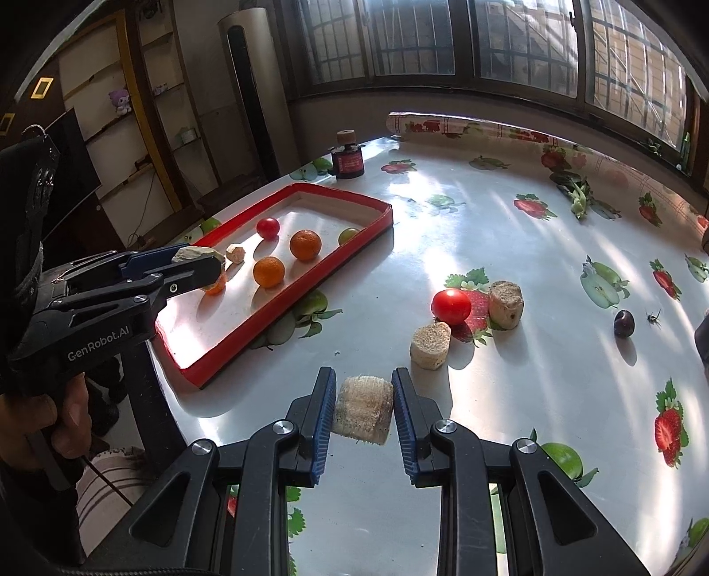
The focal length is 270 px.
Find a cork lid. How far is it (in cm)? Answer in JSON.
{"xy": [345, 137], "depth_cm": 42.5}
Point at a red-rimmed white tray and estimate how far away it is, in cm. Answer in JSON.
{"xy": [203, 331], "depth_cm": 26.0}
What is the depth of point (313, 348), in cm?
23.3
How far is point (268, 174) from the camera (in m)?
1.857
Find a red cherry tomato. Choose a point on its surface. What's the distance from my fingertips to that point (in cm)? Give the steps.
Where the fingertips would meet: pixel (363, 380), depth ≈ 12.9 cm
Red cherry tomato: pixel (451, 306), depth ≈ 21.6 cm
Ahead = object depth − fingertip depth = 21.6 − 12.9 = 8.7 cm
Right of the fingertips ≈ 7.3 cm
Down from the fingertips ≈ -3.5 cm
Straight-line distance = √(ahead² + right² + down²) = √(8.7² + 7.3² + (-3.5)²) = 11.9 cm
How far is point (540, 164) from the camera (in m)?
0.456
